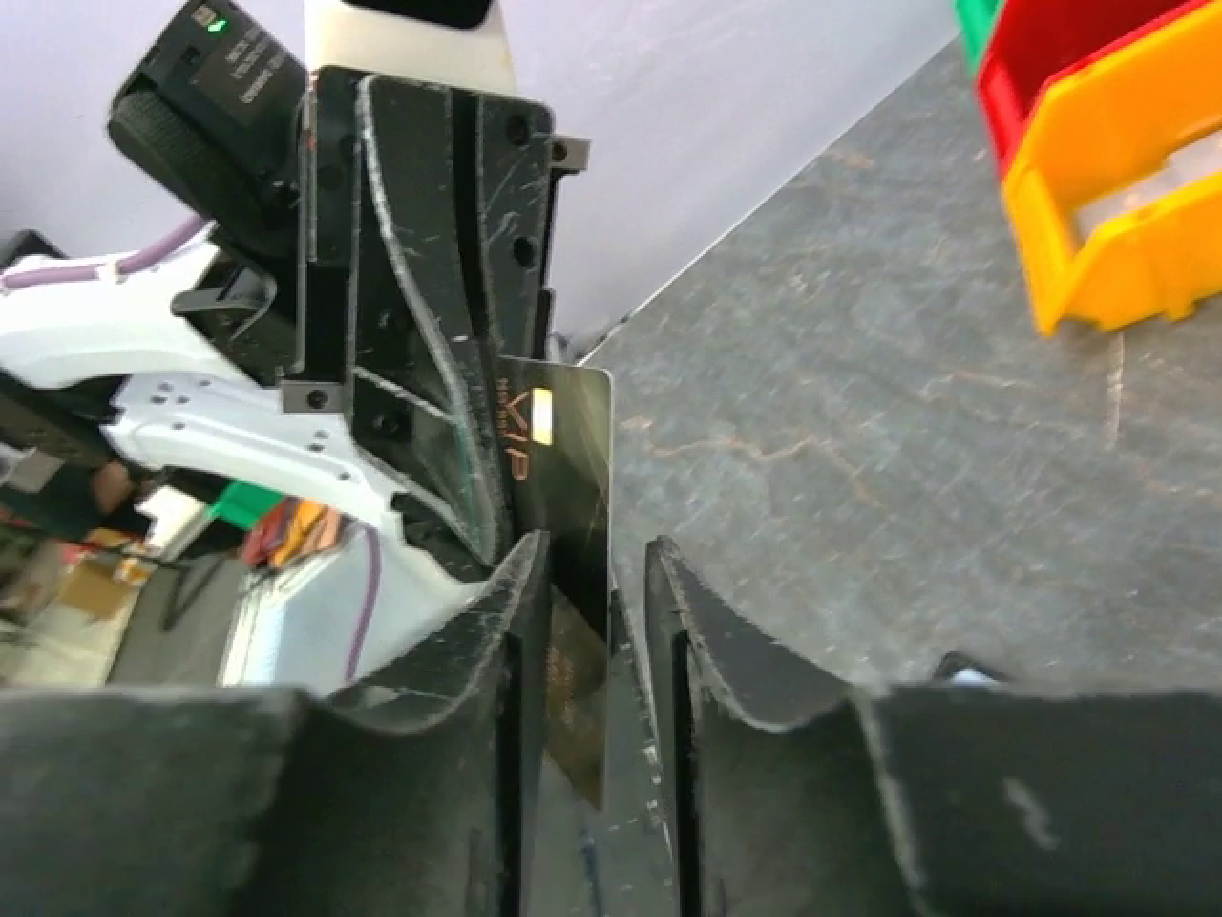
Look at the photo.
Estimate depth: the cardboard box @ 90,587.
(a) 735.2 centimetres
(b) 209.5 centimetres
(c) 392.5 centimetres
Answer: (c) 392.5 centimetres
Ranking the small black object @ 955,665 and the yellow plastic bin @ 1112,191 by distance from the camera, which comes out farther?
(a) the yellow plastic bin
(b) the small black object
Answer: (a) the yellow plastic bin
